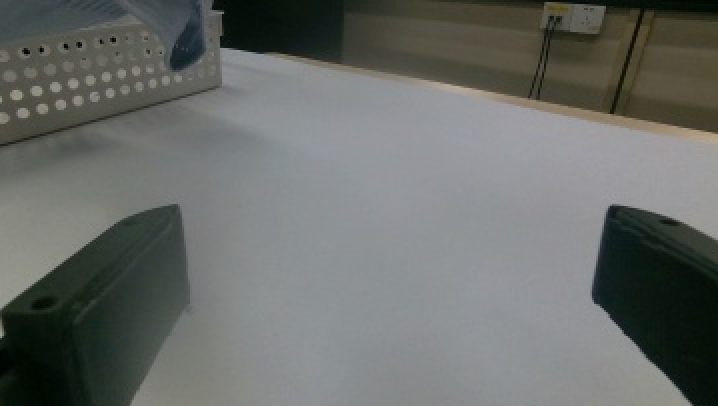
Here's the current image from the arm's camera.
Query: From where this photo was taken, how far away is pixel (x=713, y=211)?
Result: Approx. 276 millimeters
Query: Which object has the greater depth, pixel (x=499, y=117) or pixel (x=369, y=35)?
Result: Pixel (x=369, y=35)
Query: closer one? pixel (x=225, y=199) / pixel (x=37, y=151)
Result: Pixel (x=225, y=199)
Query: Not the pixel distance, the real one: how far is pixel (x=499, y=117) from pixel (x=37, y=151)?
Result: Approx. 409 millimeters
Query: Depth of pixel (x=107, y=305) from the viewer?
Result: Approx. 62 millimeters
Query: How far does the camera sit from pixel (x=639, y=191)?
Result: Approx. 300 millimeters
